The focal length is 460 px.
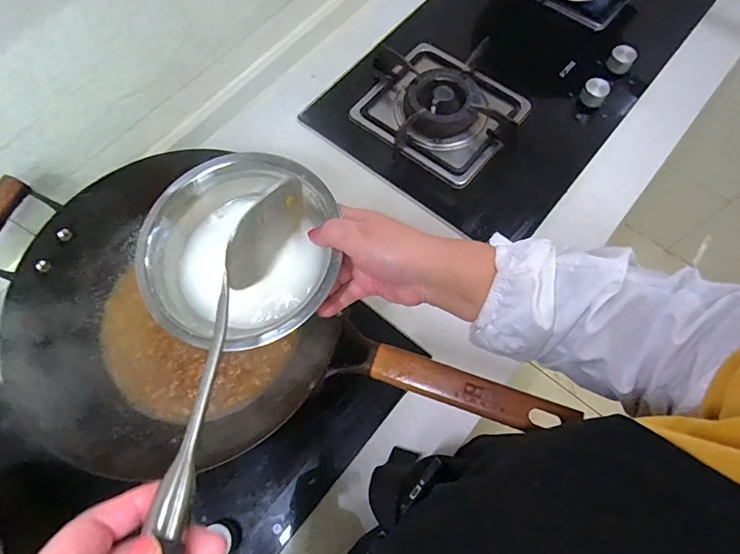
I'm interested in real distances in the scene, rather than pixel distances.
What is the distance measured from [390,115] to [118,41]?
38.6cm

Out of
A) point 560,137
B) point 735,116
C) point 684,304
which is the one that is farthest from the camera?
point 735,116

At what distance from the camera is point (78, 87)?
1.781ft

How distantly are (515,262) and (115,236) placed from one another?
46.2 cm

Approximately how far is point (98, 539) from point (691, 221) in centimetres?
165.2

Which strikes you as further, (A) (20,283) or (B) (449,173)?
(B) (449,173)

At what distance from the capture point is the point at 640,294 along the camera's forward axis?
0.307 m

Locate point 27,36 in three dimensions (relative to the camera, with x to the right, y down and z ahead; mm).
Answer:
(-351, -246, 468)

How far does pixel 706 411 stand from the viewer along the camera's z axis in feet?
0.862

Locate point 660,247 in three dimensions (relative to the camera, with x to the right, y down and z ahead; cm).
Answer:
(97.2, -9.8, 153.0)

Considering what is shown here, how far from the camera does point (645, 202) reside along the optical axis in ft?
4.783

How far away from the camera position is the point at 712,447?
19.9cm

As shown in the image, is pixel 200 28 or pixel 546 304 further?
pixel 200 28

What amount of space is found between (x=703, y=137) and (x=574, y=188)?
815 millimetres

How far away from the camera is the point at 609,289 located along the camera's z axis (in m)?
0.308

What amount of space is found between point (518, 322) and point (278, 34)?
639 mm

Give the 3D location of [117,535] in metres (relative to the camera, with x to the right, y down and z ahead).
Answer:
(-0.125, 0.129, 0.227)

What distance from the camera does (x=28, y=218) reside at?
596 mm

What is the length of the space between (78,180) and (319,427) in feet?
1.489

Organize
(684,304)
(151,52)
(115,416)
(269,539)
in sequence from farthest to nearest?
(151,52)
(269,539)
(115,416)
(684,304)

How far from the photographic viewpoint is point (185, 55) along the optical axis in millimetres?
635

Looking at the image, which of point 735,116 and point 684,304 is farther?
point 735,116

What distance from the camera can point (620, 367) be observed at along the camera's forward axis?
0.308m
